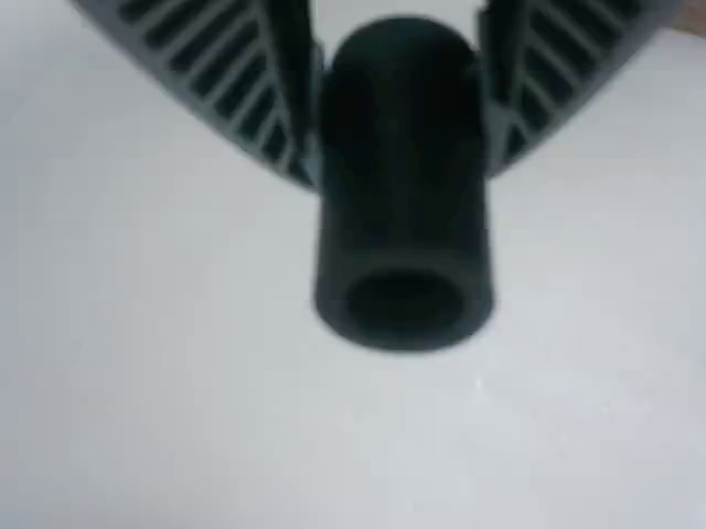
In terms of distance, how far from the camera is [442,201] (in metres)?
0.082

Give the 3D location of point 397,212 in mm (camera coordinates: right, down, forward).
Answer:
(5, -9, 81)

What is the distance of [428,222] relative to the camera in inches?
3.18

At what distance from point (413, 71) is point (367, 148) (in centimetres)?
1.7

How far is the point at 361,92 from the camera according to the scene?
3.60 inches

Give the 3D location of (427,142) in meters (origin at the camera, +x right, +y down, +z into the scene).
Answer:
(0.011, -0.021, 0.085)

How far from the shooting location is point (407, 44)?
0.092 meters

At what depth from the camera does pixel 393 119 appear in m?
0.087

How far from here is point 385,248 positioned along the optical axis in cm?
8.0

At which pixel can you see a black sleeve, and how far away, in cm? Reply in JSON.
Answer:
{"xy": [403, 209], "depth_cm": 8.1}

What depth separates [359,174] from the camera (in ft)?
0.283

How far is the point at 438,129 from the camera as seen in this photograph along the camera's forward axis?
0.087m
